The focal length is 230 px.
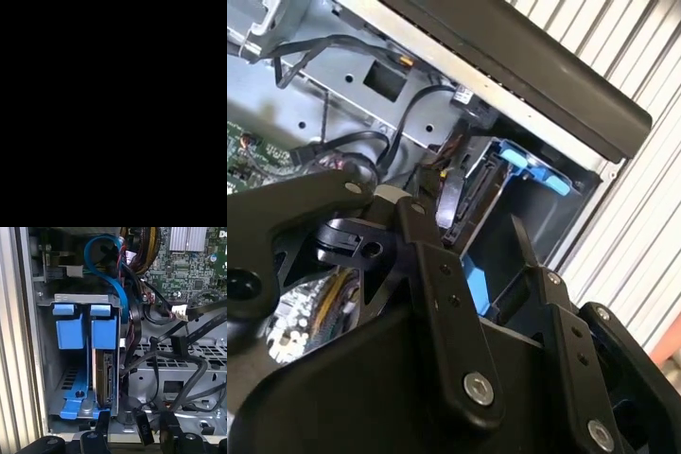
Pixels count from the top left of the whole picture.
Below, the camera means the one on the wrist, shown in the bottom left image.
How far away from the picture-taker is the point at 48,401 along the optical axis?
23.6cm

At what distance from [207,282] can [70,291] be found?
193 mm

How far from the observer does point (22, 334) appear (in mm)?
372

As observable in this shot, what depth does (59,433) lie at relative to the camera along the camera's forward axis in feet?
0.734

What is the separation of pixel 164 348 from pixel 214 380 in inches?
3.31

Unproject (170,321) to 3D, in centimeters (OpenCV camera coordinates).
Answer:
(8.0, -2.6, 32.9)

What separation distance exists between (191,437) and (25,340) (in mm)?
322

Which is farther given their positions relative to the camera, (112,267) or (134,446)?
(112,267)

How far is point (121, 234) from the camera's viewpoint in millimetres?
294

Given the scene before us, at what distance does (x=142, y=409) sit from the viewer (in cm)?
27.0

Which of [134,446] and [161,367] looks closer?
[134,446]

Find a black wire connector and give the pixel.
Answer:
(143, 428)

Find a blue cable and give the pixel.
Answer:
(121,292)

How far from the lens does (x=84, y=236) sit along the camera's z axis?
0.773 ft

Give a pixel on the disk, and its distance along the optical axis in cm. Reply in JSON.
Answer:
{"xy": [105, 378], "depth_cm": 22.3}

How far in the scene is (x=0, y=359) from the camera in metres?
0.383

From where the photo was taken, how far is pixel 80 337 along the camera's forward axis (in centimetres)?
20.3

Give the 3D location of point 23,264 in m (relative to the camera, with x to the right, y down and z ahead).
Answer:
(-0.065, -0.055, 0.171)

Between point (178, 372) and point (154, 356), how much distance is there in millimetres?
34

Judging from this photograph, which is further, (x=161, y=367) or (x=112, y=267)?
(x=161, y=367)
